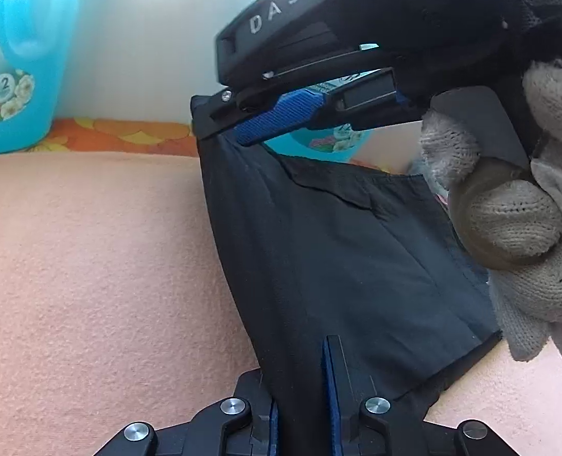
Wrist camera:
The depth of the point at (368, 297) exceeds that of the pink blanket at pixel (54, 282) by 6 cm.
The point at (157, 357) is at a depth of 15 cm.
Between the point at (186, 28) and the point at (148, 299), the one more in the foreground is the point at (148, 299).
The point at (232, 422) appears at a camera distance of 7 cm.
